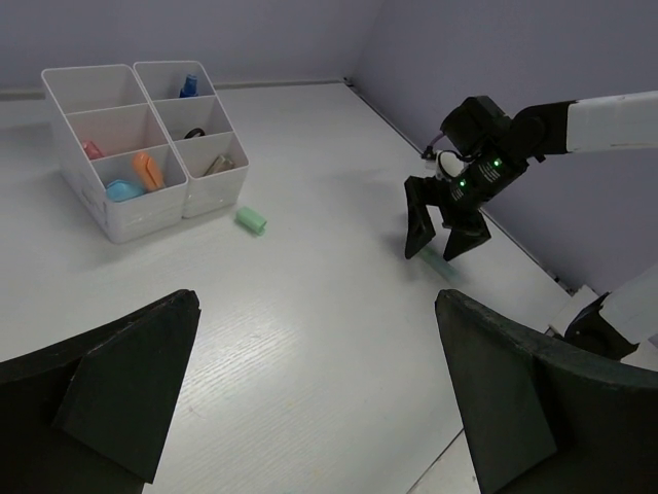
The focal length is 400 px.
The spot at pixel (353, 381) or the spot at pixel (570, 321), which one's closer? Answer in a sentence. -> For the spot at pixel (570, 321) versus the spot at pixel (353, 381), closer to the camera is the spot at pixel (353, 381).
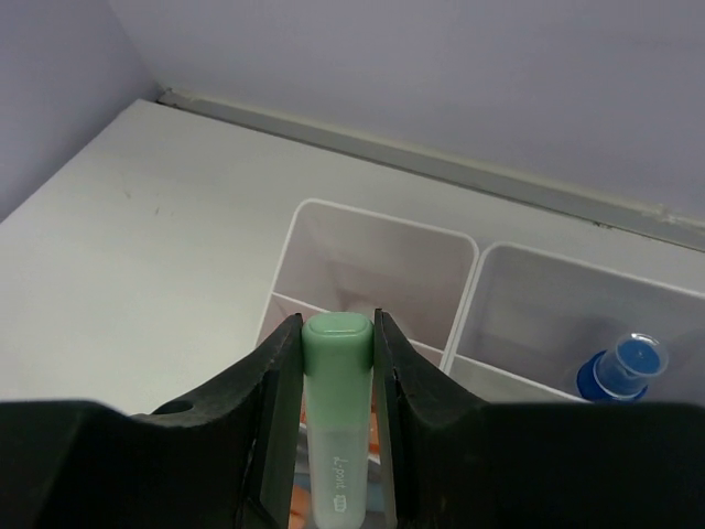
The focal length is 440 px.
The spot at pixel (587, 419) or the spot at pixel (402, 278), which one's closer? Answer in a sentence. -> For the spot at pixel (402, 278) versus the spot at pixel (587, 419), closer to the camera is the spot at pixel (587, 419).
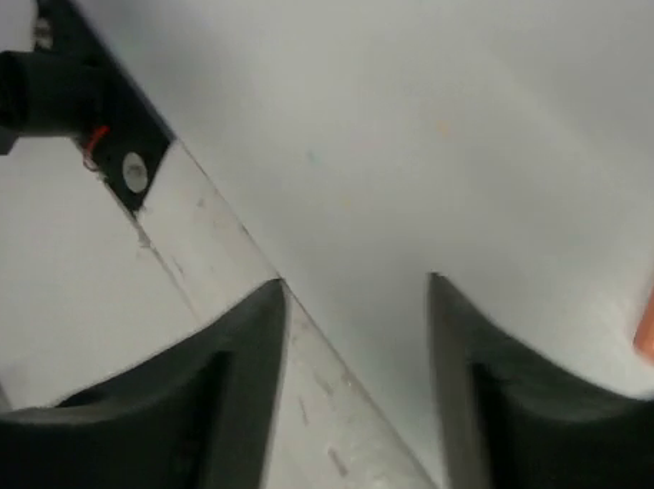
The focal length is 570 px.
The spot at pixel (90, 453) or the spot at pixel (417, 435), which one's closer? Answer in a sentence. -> For the spot at pixel (417, 435) versus the spot at pixel (90, 453), closer to the camera is the spot at pixel (90, 453).
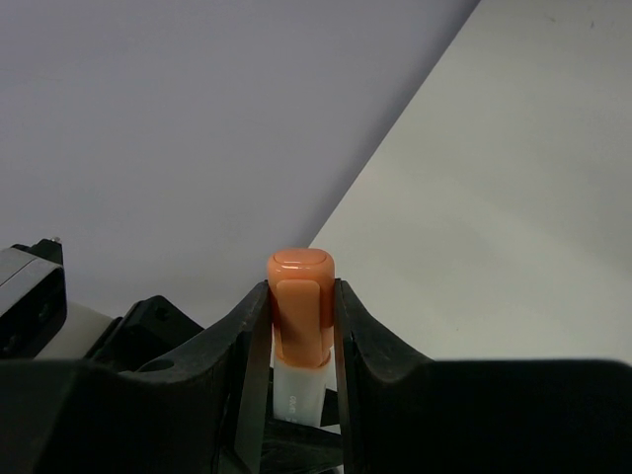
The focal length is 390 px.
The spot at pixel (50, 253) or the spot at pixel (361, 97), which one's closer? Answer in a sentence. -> For the spot at pixel (361, 97) versus the spot at pixel (50, 253), closer to the camera is the spot at pixel (50, 253).
